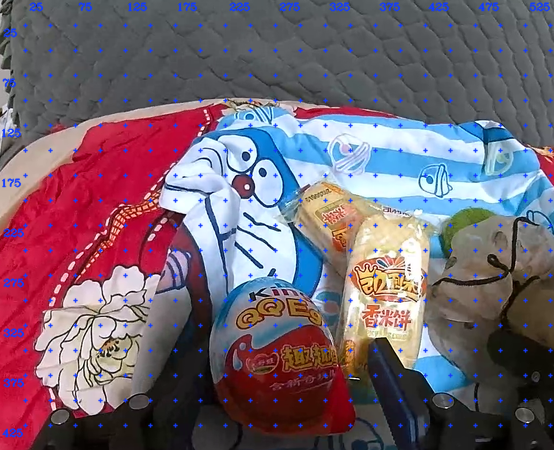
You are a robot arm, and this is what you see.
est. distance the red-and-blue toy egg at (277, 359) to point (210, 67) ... 0.442 meters
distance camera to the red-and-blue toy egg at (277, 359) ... 0.090 meters
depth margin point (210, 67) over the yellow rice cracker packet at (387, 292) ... 0.282 meters
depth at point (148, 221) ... 0.190 meters
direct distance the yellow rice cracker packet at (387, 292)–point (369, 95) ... 0.402 meters
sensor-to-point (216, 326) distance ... 0.109 meters
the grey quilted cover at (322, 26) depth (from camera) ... 0.370 meters
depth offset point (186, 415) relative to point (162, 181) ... -0.156 meters
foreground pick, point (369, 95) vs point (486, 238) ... point (486, 238)
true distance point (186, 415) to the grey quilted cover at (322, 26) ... 0.478 meters
